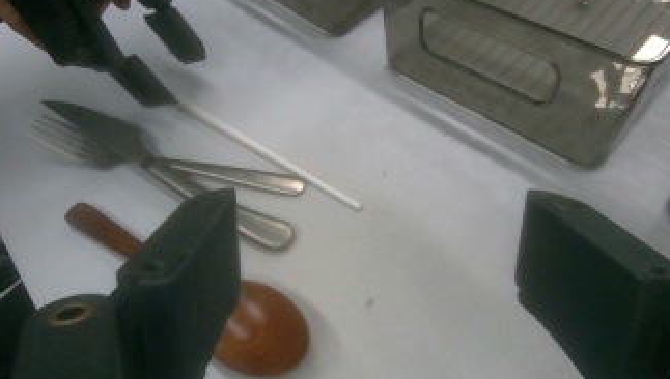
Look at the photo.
Input: Estimate how far from the lens the wooden spoon near x=254, y=324 is.
Output: 0.202 m.
Input: Calculate the distance from the white chopstick near x=262, y=152 to the wooden spoon near x=254, y=324.
Output: 0.121 m.
Input: Is it the case that the white chopstick near x=262, y=152 is closer to the camera than the spot at pixel x=177, y=228? Return a boolean.
Output: False
